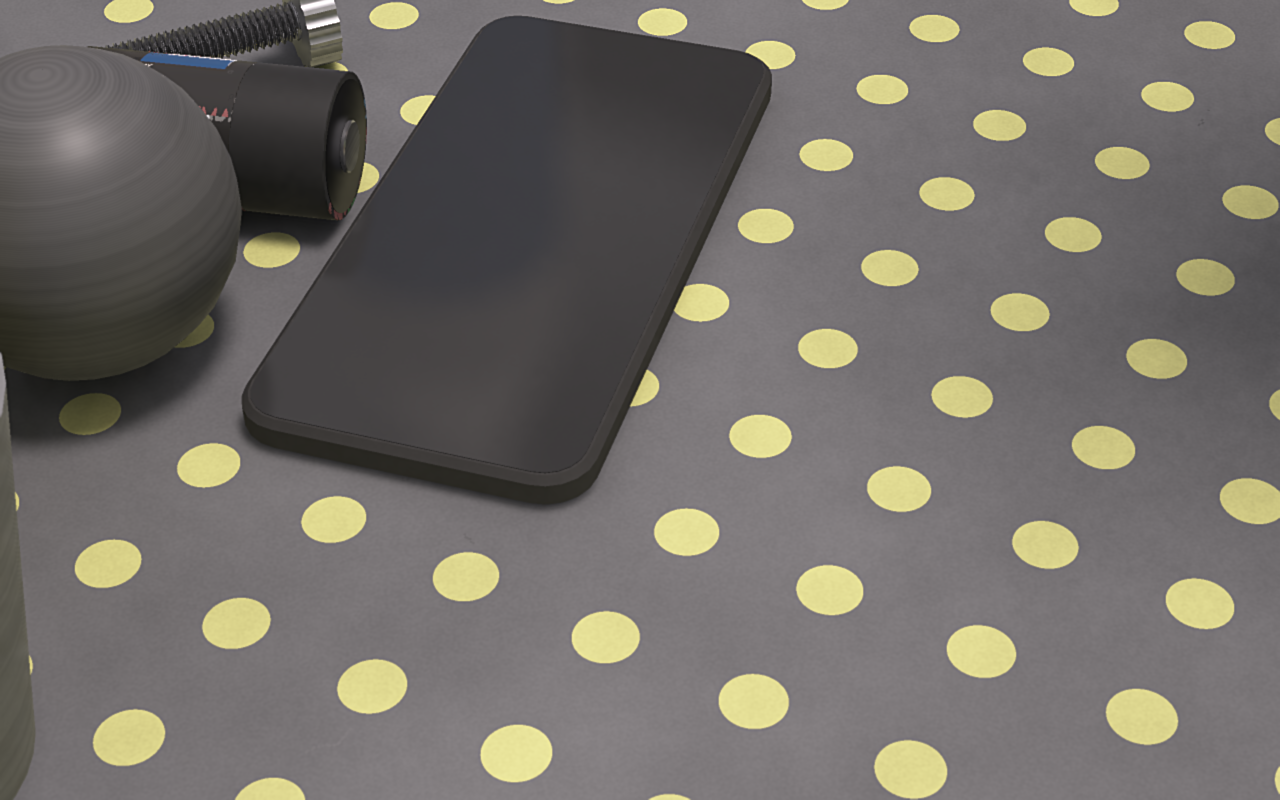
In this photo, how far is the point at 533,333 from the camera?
0.444 metres

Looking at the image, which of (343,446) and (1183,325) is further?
(1183,325)

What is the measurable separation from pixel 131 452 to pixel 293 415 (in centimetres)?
3.4

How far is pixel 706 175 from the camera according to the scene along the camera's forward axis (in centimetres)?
48.3

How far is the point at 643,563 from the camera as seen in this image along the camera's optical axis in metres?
0.407

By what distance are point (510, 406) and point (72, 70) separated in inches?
4.17

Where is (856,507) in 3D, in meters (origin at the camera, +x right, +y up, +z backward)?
(0.042, -0.021, -0.418)

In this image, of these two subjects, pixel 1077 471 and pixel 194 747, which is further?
pixel 1077 471

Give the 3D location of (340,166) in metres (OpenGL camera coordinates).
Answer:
(-0.066, 0.051, -0.475)

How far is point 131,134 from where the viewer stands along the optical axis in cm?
40.8

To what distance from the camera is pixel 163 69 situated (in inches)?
18.58

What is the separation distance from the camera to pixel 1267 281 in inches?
18.36

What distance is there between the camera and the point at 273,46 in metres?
0.537

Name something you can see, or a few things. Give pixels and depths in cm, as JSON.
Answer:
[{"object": "phone", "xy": [515, 262], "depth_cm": 46.1}]

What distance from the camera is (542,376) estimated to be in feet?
1.424

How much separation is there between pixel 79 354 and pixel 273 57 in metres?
0.140

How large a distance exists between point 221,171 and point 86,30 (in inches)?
5.49

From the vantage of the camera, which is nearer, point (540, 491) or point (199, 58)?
point (540, 491)
